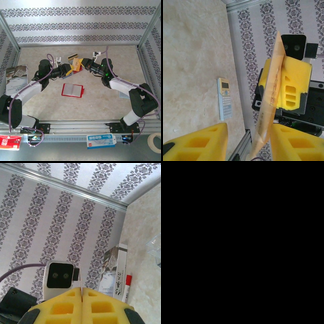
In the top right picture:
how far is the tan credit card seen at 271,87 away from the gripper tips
approx. 3.5 cm
